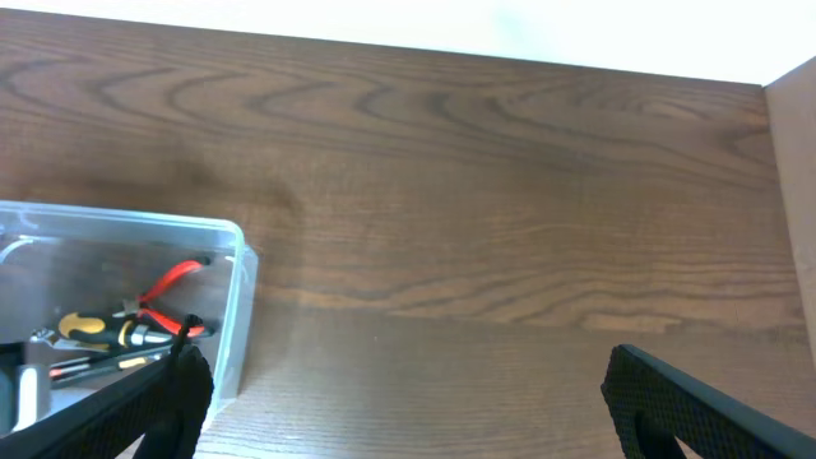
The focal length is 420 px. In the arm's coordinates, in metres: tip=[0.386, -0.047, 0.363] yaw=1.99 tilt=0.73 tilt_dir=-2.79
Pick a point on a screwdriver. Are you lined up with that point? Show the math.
Screwdriver: at (94, 329)
Going straight down, the gripper lands at: (385, 359)
Error right in the picture: about -0.292 m
Error up in the picture: about 0.025 m
Picture right, in the arm's axes = (cos(yaw), sin(yaw)) = (cos(1.99), sin(1.99)) = (-0.407, 0.913)
Picture up, in the arm's axes = (-sin(yaw), cos(yaw)) = (-0.913, -0.407)
Move = error right * picture right + error up * picture up = -0.292 * (-0.407, 0.913) + 0.025 * (-0.913, -0.407) = (0.096, -0.277) m
Target = tip + move = (0.386, -0.047) + (0.096, -0.277) = (0.482, -0.324) m
Distance to move = sqrt(0.096^2 + (-0.277)^2) = 0.293 m
Lined up (within 0.02 m)? 0.293 >= 0.02, so no
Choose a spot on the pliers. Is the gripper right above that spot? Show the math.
Pliers: at (137, 306)
Going straight down, the gripper lands at: (385, 359)
Error right in the picture: about -0.266 m
Error up in the picture: about 0.051 m
Picture right, in the arm's axes = (cos(yaw), sin(yaw)) = (cos(1.99), sin(1.99)) = (-0.407, 0.913)
Picture up, in the arm's axes = (-sin(yaw), cos(yaw)) = (-0.913, -0.407)
Move = error right * picture right + error up * picture up = -0.266 * (-0.407, 0.913) + 0.051 * (-0.913, -0.407) = (0.062, -0.264) m
Target = tip + move = (0.386, -0.047) + (0.062, -0.264) = (0.448, -0.311) m
Distance to move = sqrt(0.062^2 + (-0.264)^2) = 0.271 m
Lined up (within 0.02 m)? 0.271 >= 0.02, so no
